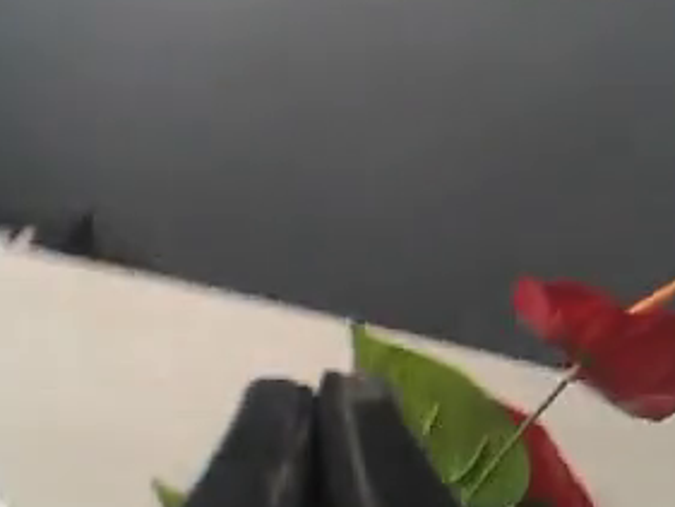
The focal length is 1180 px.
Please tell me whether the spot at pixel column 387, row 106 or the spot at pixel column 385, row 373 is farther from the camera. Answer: The spot at pixel column 387, row 106
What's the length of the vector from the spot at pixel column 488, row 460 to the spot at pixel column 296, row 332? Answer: 24.6 cm
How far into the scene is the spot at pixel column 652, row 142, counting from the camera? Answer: 93.9 cm
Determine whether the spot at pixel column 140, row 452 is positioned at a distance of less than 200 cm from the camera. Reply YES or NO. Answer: YES
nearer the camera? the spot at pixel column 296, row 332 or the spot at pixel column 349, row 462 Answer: The spot at pixel column 349, row 462
